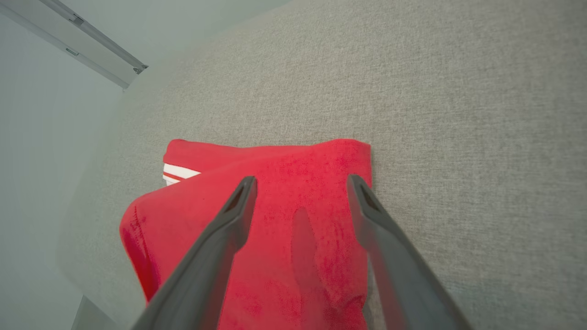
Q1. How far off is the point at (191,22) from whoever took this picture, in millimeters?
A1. 704 millimeters

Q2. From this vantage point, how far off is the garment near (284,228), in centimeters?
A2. 14.2 centimeters

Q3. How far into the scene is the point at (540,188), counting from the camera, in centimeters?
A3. 11.0 centimeters

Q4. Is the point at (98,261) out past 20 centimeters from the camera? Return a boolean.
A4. true

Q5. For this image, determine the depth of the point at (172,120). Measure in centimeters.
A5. 32.2 centimeters

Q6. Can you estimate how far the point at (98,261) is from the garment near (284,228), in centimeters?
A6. 33.0 centimeters

